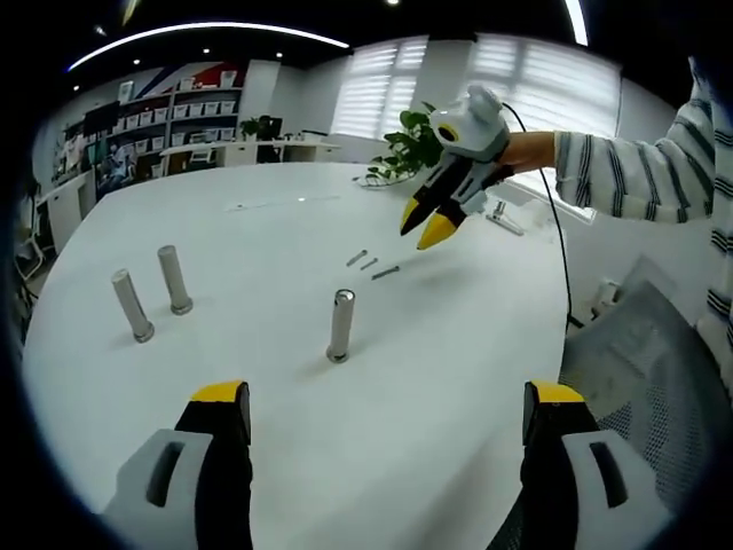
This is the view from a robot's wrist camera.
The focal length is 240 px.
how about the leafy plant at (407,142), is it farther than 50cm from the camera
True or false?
true

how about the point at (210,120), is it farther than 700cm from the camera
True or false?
false

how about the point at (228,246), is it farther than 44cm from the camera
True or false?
false

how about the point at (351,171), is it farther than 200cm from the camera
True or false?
false

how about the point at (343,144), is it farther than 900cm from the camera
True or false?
false

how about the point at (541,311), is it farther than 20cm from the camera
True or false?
true

